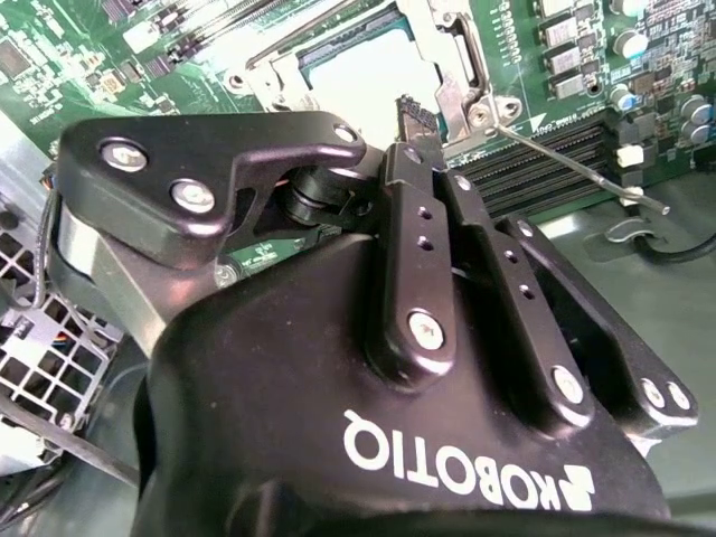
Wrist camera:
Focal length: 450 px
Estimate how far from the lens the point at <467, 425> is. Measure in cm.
6 centimetres
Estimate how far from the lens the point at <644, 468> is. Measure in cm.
7 centimetres
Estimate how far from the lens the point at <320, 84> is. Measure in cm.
16 centimetres
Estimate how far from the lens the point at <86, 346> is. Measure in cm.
25 centimetres
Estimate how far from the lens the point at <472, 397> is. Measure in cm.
7 centimetres
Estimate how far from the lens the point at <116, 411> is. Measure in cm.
26 centimetres
